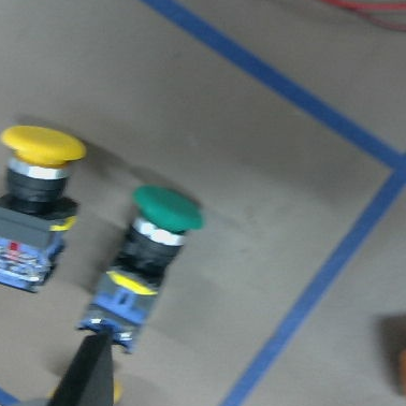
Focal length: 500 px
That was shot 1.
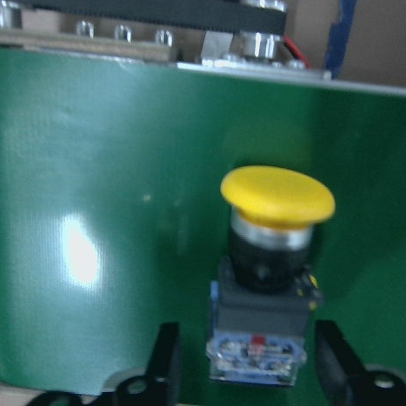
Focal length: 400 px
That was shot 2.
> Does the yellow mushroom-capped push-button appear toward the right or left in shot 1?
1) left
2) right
1
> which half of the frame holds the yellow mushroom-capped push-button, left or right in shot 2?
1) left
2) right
2
